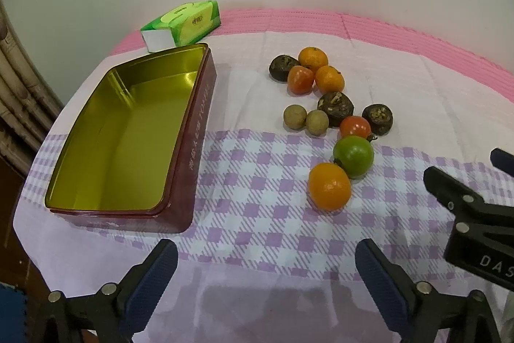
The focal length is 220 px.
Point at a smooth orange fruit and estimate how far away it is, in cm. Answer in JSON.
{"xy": [301, 78], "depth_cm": 23.7}
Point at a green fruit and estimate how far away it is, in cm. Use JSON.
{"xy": [353, 154], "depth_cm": 17.7}
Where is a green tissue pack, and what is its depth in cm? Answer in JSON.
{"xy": [186, 24], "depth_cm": 30.5}
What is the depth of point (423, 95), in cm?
25.2
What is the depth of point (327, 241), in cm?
17.0
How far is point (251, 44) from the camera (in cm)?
32.5
